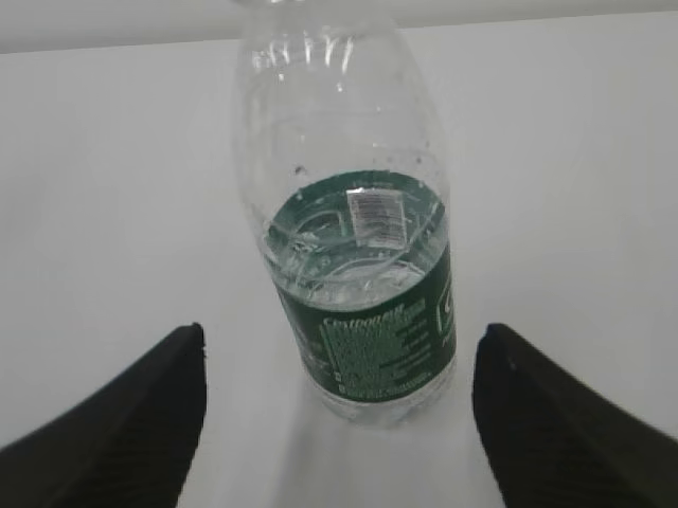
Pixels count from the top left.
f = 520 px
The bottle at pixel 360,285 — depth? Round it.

approximately 14 cm

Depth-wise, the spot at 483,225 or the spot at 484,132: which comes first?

the spot at 483,225

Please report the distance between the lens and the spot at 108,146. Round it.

approximately 37 cm

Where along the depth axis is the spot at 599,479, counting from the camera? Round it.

approximately 7 cm

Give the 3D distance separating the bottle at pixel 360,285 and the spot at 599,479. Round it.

approximately 8 cm

